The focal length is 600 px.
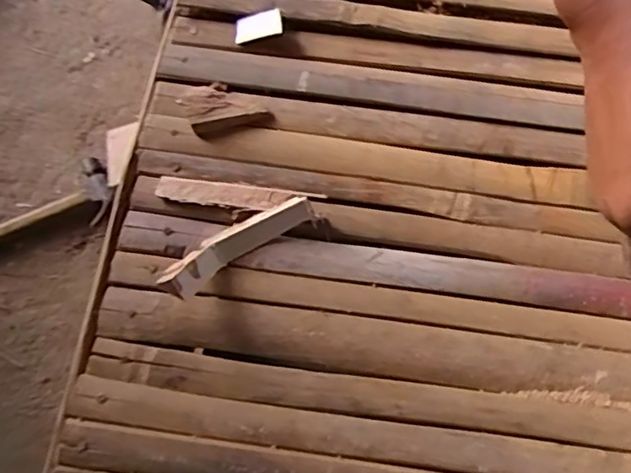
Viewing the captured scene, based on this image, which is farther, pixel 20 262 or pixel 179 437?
pixel 20 262

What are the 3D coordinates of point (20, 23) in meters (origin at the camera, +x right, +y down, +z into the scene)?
(-0.415, -0.302, 0.892)

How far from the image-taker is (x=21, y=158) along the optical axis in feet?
2.672

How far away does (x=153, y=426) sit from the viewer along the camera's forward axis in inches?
12.65

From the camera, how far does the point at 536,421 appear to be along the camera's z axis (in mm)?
312

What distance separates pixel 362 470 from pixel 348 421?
0.085ft

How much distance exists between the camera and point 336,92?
0.381 m

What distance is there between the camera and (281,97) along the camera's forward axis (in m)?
0.383

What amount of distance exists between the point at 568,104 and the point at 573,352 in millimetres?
155

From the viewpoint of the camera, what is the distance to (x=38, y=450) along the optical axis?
2.349 feet

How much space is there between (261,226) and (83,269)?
0.504 m

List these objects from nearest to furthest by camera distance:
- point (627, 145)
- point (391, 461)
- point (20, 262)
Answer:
point (627, 145) → point (391, 461) → point (20, 262)

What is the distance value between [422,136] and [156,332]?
0.195 m

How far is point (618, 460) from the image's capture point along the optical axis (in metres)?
0.302

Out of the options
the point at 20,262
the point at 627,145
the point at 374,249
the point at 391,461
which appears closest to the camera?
the point at 627,145

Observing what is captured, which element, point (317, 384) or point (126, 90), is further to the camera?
point (126, 90)

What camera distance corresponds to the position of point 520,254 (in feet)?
1.136

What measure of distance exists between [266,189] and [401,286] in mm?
99

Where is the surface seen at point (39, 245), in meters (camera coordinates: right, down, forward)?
(-0.342, 0.012, 0.779)

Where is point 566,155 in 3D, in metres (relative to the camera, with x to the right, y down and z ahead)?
(0.155, -0.050, 0.359)

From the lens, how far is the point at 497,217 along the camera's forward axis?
1.144 ft

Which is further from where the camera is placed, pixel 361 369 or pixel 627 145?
pixel 361 369

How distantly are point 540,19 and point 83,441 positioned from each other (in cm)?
37.5
